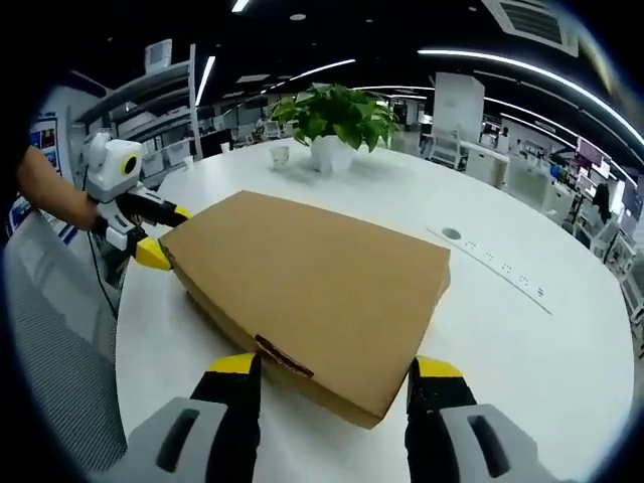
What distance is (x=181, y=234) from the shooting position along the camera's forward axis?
18.9 centimetres

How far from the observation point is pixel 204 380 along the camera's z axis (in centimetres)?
7.0

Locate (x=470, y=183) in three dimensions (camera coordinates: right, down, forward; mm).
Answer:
(533, -288, 661)

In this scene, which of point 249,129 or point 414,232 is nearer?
point 414,232

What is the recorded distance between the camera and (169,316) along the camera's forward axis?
21.9 cm

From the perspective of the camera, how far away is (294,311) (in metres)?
0.118

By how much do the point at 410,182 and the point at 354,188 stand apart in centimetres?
19.7

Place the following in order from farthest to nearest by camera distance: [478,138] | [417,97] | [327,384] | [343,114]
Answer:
[417,97], [478,138], [343,114], [327,384]

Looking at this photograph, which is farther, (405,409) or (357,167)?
(357,167)

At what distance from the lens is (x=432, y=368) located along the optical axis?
86mm

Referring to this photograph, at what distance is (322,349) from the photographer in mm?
100

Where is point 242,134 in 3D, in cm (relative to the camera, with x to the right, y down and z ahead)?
(-261.1, -357.1, 497.6)

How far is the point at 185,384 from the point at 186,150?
7.596 ft

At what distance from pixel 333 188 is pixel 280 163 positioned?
0.301 meters

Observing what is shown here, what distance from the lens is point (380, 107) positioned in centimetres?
51.2

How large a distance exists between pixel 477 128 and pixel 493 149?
25.75 inches

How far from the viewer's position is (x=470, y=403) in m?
0.055
